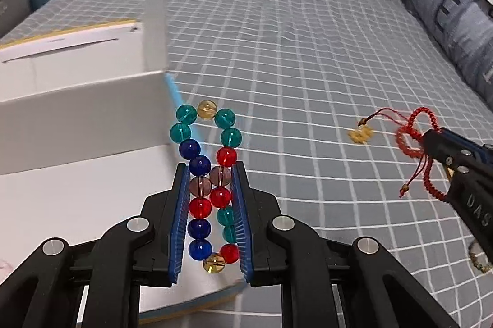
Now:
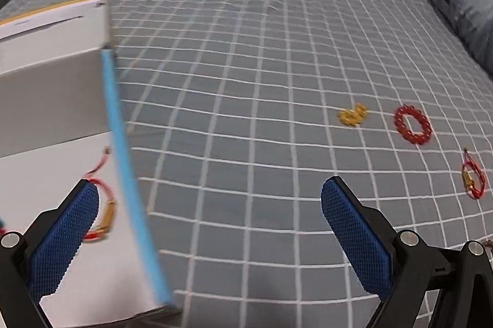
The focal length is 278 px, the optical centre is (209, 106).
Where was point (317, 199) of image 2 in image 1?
[338, 202]
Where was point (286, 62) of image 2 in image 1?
[302, 89]
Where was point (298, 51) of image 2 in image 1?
[311, 79]
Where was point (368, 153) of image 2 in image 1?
[376, 165]
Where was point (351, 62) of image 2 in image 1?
[356, 89]
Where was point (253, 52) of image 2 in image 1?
[273, 80]
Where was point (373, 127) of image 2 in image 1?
[378, 144]
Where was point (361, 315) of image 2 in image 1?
hidden
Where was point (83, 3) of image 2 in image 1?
[119, 26]
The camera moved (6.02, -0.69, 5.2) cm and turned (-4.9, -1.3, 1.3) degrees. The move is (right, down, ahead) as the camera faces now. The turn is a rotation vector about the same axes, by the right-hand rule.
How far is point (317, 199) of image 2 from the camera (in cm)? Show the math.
Match in image 1: (338, 202)
Lens distortion: too large to triangulate
Depth by eye: about 27.0 cm
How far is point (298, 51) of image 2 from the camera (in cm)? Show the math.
Match in image 1: (311, 79)
Lens distortion: too large to triangulate
Depth by eye: about 48.6 cm
